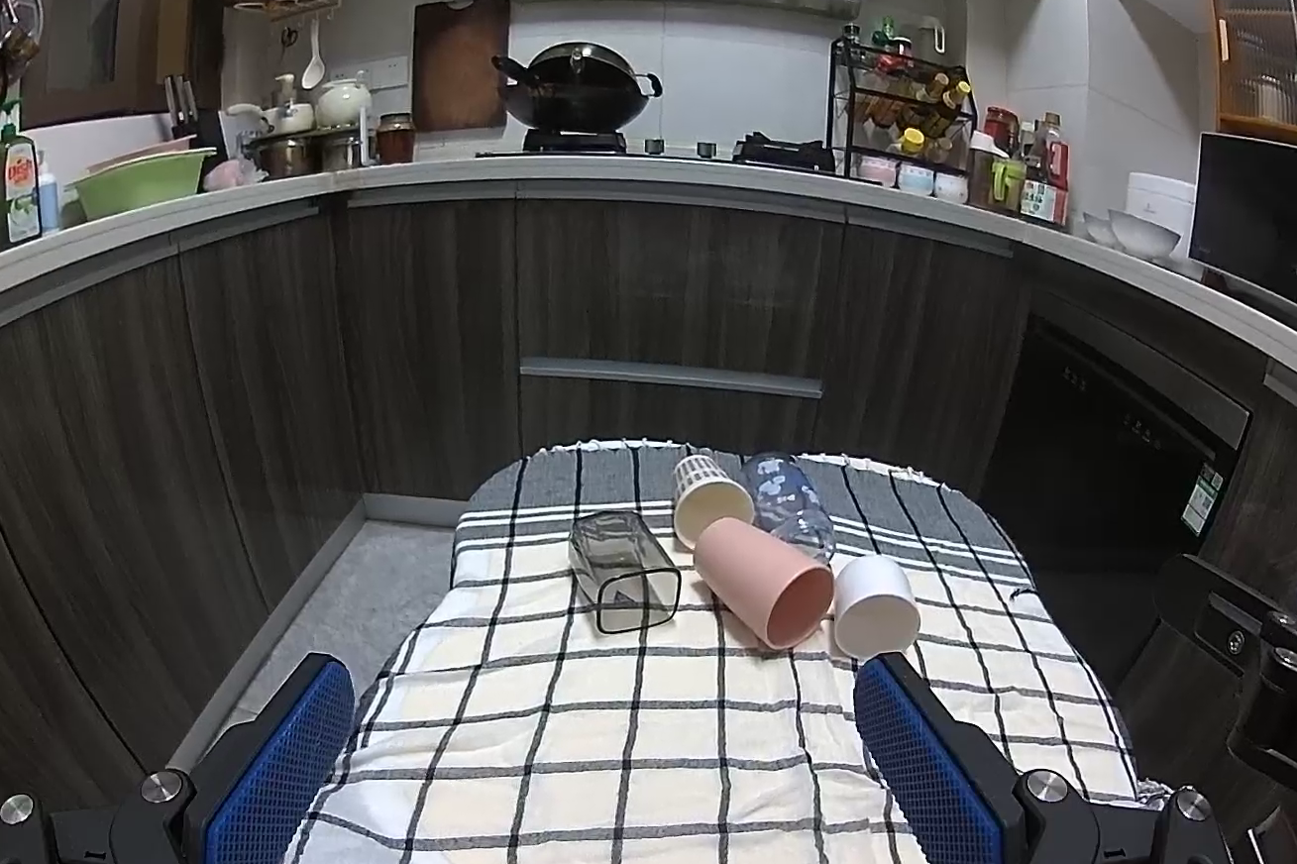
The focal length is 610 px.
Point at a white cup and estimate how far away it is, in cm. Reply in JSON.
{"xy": [876, 605], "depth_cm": 40.4}
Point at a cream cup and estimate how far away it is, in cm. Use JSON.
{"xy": [710, 499], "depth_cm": 52.7}
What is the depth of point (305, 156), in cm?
130.7
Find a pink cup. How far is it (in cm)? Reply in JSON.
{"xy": [763, 584], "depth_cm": 41.9}
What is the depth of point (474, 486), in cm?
129.6
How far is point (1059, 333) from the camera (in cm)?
81.6
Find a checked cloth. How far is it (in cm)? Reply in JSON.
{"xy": [611, 813], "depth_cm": 31.5}
